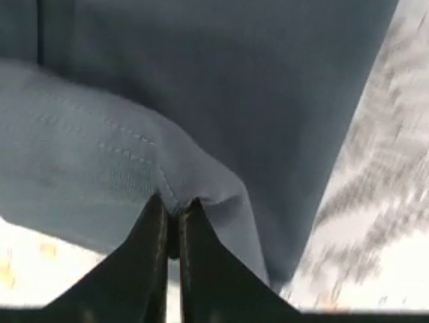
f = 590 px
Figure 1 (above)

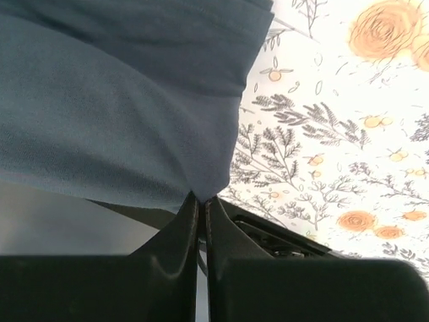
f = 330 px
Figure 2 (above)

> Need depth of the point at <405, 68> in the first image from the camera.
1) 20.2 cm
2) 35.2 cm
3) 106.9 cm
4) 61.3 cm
1) 20.2 cm
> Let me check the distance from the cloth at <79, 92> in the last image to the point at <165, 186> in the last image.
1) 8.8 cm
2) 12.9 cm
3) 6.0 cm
3) 6.0 cm
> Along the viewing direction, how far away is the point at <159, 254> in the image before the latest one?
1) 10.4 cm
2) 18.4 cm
1) 10.4 cm
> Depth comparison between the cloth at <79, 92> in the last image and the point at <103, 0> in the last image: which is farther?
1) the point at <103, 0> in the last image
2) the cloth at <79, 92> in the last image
1) the point at <103, 0> in the last image
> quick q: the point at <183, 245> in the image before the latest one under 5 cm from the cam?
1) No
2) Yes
1) No
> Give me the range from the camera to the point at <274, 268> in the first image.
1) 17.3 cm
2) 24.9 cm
2) 24.9 cm
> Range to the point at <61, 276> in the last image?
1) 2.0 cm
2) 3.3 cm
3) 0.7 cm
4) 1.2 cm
2) 3.3 cm
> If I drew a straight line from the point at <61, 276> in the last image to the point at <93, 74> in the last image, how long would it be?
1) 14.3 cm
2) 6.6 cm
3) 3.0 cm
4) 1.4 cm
1) 14.3 cm
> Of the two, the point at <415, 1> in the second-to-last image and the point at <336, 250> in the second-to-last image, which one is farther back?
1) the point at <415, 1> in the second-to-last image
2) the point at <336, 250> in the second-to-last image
2) the point at <336, 250> in the second-to-last image
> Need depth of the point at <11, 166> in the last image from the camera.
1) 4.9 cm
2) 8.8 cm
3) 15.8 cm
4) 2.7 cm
3) 15.8 cm
